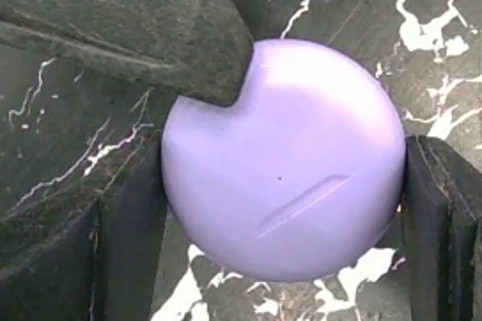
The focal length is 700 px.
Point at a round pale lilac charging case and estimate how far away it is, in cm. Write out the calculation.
Pixel: (282, 181)
Edge pixels: (188, 235), (385, 96)
Size in the image = √((385 - 188)² + (235 - 96)²) = 241 px
Actual size ≈ 4.7 cm
Depth = focal length × actual size / size in the image = 700 × 4.7 / 241 = 13.7 cm
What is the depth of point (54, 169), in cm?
26.8
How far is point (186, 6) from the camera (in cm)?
12.3
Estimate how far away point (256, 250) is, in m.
0.134
